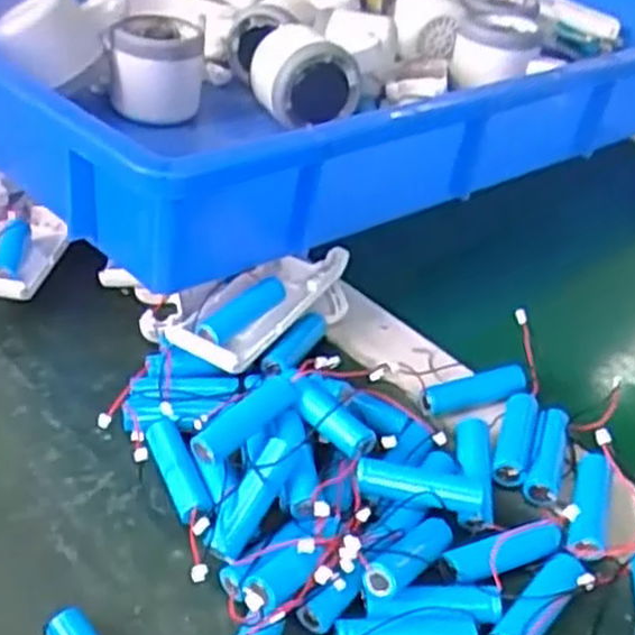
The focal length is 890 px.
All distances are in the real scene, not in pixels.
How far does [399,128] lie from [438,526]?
0.18 m

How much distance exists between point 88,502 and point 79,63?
0.31 meters

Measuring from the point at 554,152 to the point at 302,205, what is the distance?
222 mm

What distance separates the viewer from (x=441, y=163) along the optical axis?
479 millimetres

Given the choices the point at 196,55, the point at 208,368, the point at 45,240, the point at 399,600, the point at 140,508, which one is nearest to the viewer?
the point at 399,600

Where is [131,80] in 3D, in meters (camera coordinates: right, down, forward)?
(-0.114, -0.146, 0.542)

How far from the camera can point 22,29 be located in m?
0.51

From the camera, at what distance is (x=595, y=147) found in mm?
601

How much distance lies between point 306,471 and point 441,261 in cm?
24.2

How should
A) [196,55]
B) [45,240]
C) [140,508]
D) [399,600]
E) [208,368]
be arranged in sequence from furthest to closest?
[196,55]
[45,240]
[208,368]
[140,508]
[399,600]

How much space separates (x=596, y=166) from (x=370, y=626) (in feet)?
1.36

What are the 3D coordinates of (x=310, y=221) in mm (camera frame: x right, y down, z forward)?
(-4, -46, 429)

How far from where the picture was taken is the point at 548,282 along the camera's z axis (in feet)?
2.17

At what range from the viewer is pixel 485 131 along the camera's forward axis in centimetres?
49.1

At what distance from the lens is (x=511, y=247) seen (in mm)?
622

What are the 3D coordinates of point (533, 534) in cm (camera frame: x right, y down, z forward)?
(8.3, 8.4, 35.0)

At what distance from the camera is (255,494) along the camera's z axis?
33.2 cm

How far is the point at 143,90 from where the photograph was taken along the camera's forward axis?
1.789 ft

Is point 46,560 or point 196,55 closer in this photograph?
point 46,560

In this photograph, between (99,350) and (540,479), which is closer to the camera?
(540,479)

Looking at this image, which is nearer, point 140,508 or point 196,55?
point 140,508

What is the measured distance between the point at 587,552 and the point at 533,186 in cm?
31.0

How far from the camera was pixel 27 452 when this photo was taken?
0.37 m
